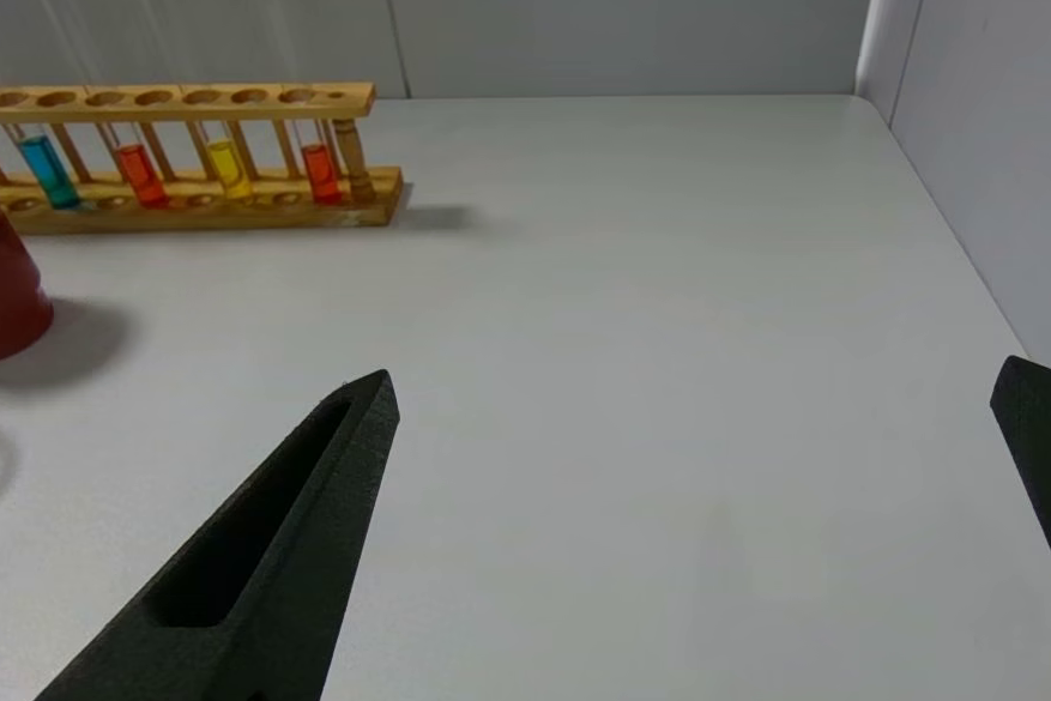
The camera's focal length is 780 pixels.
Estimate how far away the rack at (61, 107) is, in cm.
51.1
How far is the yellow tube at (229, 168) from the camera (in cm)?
50.3
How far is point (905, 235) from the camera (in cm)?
54.5
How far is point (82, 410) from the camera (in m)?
0.414
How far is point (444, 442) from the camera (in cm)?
39.8
